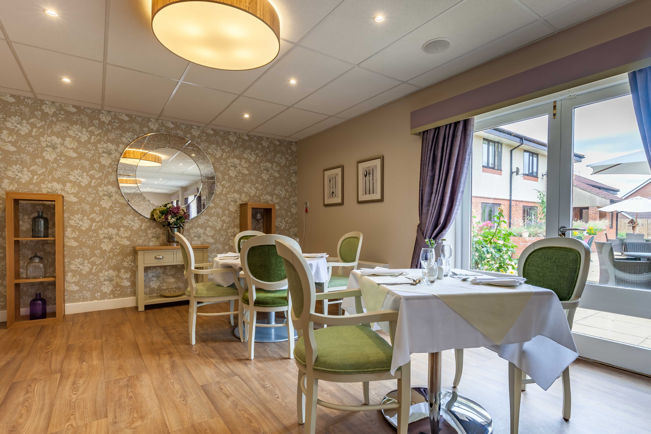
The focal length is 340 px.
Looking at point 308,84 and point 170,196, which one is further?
point 170,196

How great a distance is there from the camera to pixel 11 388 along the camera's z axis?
225 centimetres

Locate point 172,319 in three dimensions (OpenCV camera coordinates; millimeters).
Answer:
(-1781, 1189, 3932)

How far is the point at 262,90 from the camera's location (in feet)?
12.0

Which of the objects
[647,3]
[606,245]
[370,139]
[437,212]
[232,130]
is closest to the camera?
[647,3]

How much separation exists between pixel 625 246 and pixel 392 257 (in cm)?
214

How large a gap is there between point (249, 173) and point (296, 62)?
8.97 ft

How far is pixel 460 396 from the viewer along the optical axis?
7.03 feet

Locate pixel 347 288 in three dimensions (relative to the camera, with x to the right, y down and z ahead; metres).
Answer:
(0.14, 0.46, 2.15)

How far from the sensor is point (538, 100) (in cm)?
281

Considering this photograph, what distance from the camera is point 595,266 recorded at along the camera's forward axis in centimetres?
263

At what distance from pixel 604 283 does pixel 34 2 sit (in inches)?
176

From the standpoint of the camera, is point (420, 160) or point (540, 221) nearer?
point (540, 221)

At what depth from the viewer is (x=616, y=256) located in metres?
2.54

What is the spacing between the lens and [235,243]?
4.39 metres

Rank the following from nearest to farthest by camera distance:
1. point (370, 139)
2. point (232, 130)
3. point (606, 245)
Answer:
point (606, 245) < point (370, 139) < point (232, 130)

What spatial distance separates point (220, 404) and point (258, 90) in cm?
297

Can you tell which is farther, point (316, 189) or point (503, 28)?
point (316, 189)

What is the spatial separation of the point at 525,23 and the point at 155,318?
457 centimetres

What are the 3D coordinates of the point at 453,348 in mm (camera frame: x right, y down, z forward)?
(610, 628, 1611)

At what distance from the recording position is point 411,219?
3.80 metres

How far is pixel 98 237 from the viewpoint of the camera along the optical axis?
4336 millimetres

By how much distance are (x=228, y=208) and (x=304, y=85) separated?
2517 millimetres
